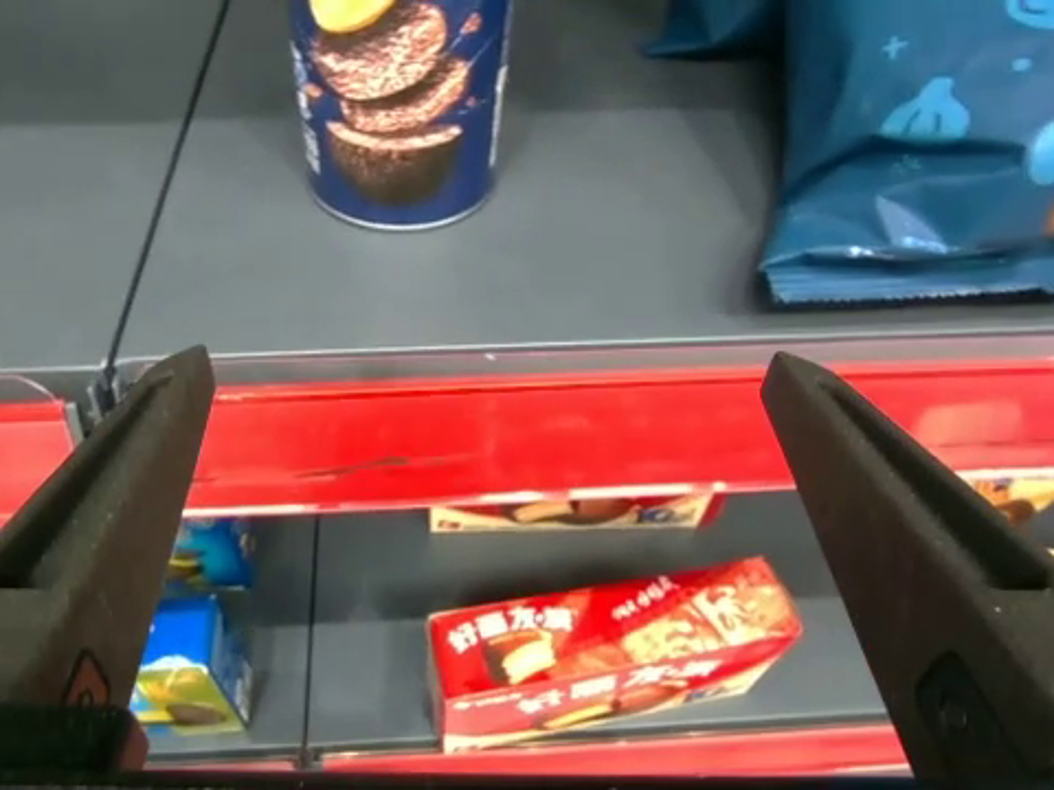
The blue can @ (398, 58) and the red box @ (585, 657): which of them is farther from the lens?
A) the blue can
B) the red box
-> B
